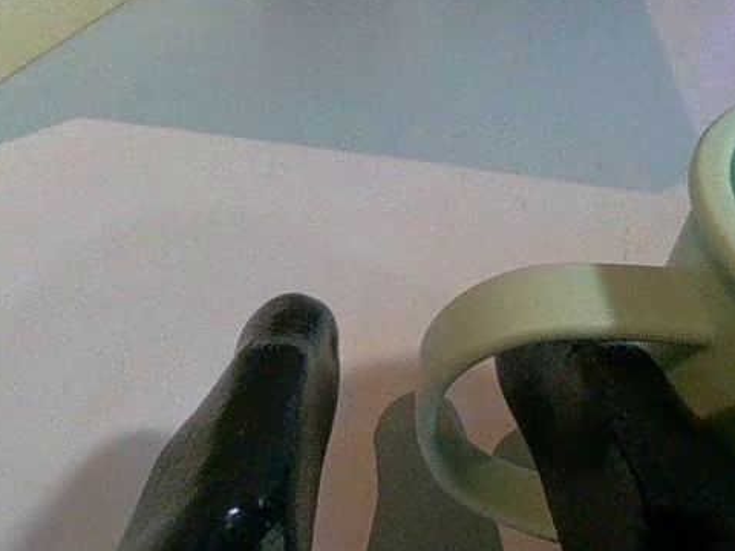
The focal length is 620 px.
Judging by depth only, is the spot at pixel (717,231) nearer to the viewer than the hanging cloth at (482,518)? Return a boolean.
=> The camera can't see the hanging cloth from here.
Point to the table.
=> (352,55)
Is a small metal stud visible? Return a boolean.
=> False
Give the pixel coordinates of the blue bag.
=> This image doesn't seem to have a blue bag in it.
